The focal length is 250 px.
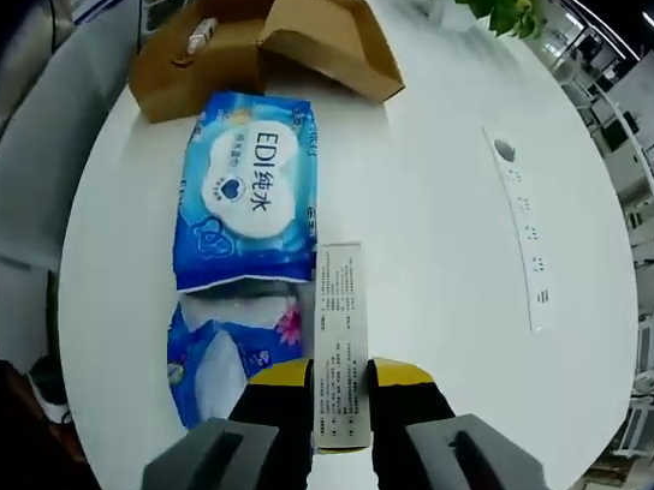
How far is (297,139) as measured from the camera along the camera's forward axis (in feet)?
0.668

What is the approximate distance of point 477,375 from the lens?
195 millimetres

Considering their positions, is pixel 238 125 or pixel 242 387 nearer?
pixel 242 387

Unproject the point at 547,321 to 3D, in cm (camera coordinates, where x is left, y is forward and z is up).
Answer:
(-27.6, 21.8, -9.6)

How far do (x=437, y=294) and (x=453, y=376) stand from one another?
0.083 metres

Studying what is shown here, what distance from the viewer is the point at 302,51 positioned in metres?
0.178

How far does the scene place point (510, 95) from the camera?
0.344 metres

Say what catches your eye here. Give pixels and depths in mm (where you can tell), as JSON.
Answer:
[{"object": "box", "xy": [268, 31]}, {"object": "slim white carton", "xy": [340, 338], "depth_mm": 119}]

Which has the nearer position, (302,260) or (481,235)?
(302,260)

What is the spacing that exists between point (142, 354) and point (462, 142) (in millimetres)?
430

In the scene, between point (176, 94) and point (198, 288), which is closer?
point (198, 288)

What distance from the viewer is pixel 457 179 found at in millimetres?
255

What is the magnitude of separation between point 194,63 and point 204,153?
104 millimetres

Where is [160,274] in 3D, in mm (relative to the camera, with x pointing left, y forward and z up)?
(153, 196, -26)

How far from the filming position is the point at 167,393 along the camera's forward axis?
0.545ft

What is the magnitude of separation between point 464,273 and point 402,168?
0.412ft

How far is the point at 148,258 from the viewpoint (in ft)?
0.650

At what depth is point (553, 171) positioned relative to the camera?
29.6cm
